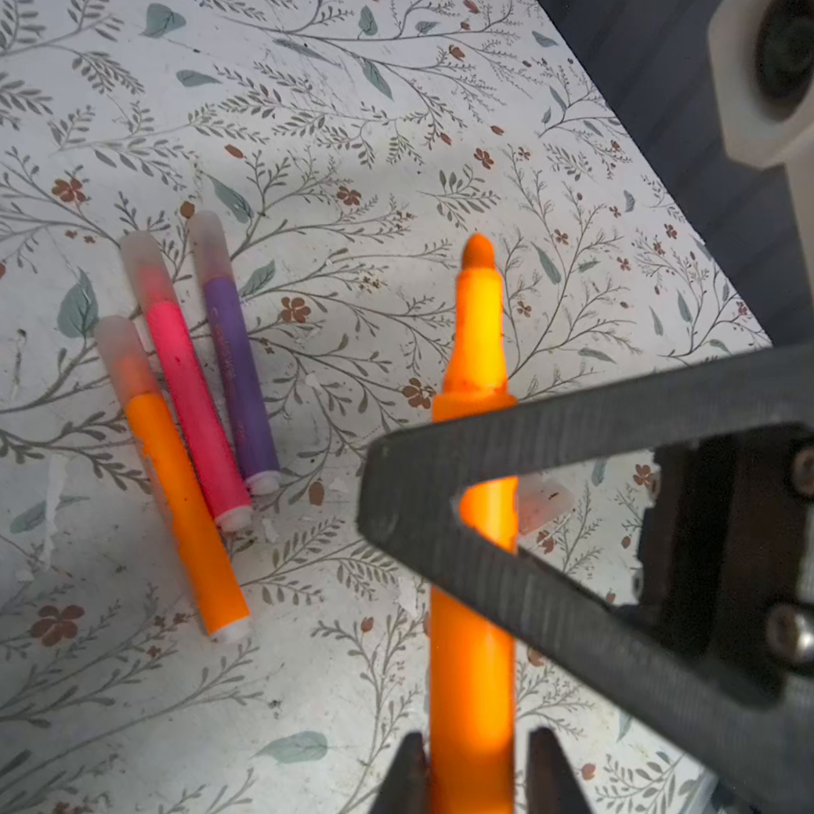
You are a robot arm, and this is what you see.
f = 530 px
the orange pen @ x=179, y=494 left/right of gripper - Left
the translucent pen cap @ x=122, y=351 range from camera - 8.5 inches
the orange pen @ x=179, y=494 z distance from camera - 8.0 inches
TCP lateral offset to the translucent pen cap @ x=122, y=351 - Left 5.6 inches
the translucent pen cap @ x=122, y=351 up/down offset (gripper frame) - Up 1.1 inches
